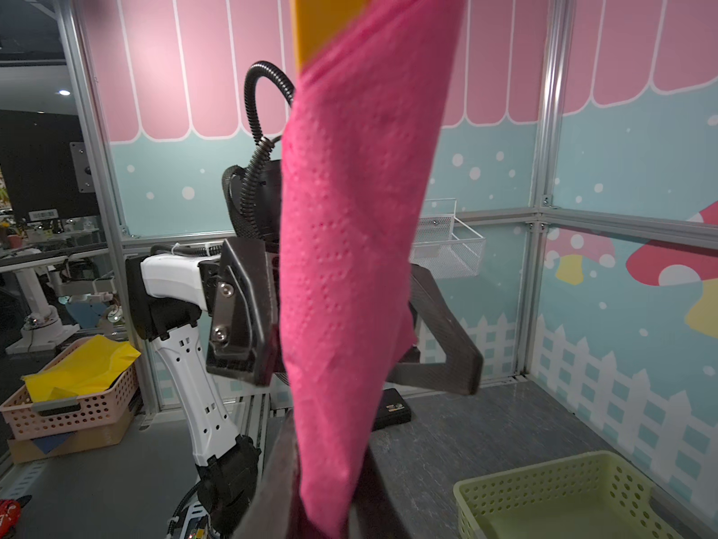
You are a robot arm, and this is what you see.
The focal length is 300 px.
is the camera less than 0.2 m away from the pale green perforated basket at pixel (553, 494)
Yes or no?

no

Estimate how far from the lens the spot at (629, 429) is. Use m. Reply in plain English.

From where the picture was taken, the spot at (629, 429) is about 0.69 m away.

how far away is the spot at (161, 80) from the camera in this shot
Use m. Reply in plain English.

Along the camera's viewing axis, the spot at (161, 80) is 0.58 m out.

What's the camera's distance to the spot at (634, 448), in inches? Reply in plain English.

The z-distance from the camera to the spot at (634, 448) is 27 in.

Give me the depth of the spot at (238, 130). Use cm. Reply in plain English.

The range from the camera to the spot at (238, 130) is 63 cm.

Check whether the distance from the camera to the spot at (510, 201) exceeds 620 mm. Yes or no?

yes

